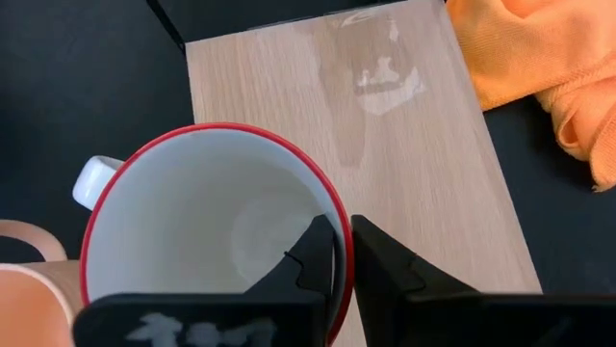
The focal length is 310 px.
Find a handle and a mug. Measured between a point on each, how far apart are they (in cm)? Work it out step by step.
Handle: at (101, 167), depth ≈ 12.3 cm
Mug: at (210, 201), depth ≈ 12.6 cm
Gap across the image ≈ 4.5 cm
Depth gap = 12.6 − 12.3 = 0.3 cm
Distance = √(gap across the image² + depth gap²) = √(4.5² + 0.3²) = 4.5 cm
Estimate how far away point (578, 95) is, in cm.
23.6
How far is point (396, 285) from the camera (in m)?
0.061
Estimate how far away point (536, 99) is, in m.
0.264
